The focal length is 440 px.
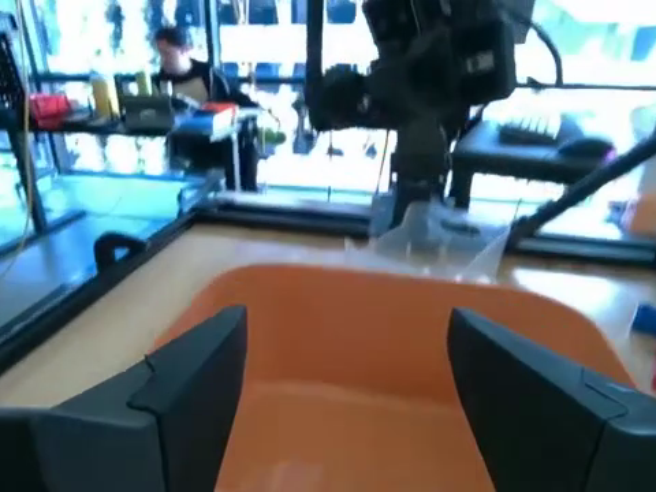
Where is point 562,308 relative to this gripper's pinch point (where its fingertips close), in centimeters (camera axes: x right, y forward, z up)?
(16.5, 21.8, -2.5)

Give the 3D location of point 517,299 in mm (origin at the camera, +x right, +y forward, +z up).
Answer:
(144, 344, -41)

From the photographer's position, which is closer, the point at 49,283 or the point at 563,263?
the point at 563,263

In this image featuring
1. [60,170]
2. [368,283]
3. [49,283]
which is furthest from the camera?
[60,170]

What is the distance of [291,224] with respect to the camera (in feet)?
2.442

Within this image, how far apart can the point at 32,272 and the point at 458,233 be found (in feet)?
8.402

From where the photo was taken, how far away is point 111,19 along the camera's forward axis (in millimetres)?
3415

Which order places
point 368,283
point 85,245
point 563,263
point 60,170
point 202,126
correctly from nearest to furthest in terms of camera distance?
point 368,283
point 563,263
point 202,126
point 85,245
point 60,170

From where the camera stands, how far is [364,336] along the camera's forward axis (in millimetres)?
378

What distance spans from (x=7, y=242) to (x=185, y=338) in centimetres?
333.4

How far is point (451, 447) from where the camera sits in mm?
352

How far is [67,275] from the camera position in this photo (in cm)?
237.0

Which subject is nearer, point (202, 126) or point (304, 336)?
point (304, 336)

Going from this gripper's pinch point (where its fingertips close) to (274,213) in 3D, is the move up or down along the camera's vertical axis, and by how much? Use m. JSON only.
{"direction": "up", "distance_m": 0.076}

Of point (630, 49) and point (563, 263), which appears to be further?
point (630, 49)

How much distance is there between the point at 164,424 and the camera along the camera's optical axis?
0.194 ft

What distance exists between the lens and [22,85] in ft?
6.378

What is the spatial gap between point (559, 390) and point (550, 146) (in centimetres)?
112.2

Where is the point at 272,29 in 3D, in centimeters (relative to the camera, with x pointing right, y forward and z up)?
(-42.0, 328.7, 161.9)

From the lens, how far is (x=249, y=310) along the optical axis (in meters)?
0.372

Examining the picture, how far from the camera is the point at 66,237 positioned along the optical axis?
9.331 feet

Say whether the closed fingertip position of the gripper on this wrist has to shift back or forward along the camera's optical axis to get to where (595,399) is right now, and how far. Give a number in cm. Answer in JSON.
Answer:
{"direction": "back", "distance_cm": 4.6}

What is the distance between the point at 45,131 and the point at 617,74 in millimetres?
3592

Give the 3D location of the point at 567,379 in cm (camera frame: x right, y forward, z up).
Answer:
(3.7, 7.0, -2.1)

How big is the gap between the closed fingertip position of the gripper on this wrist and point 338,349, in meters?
0.284

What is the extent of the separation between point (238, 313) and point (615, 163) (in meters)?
0.663

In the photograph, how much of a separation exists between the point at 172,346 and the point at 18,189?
14.241ft
